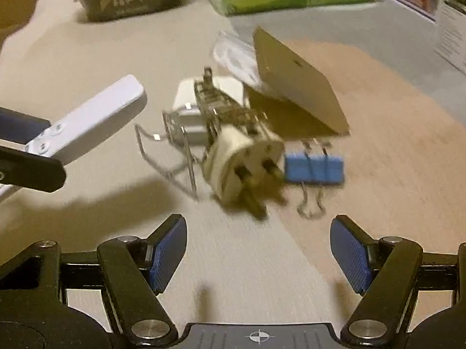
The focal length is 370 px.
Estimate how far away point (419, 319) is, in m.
0.16
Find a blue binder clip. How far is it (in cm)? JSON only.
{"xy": [314, 170], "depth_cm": 24.3}
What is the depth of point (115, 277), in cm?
7.6
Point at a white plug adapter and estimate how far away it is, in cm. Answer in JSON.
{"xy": [242, 160], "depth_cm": 21.4}
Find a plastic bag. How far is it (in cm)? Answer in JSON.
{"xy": [230, 51], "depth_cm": 32.6}
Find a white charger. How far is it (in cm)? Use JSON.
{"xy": [190, 101], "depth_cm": 28.4}
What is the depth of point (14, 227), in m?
0.22
